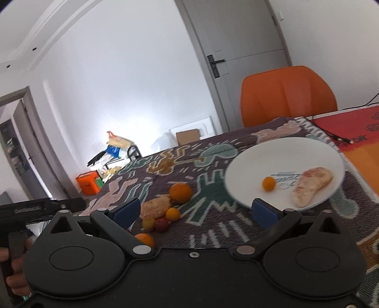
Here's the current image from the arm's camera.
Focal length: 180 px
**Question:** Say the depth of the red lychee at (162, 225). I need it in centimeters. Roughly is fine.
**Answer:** 28

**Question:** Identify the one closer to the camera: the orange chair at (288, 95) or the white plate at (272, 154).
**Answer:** white plate

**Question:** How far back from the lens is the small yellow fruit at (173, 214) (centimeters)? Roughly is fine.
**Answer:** 29

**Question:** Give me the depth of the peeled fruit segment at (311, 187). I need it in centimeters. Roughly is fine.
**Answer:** 22

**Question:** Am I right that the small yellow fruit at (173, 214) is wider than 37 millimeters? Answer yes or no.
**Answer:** no

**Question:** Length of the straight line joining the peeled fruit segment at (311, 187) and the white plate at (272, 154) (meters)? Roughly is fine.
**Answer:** 0.13

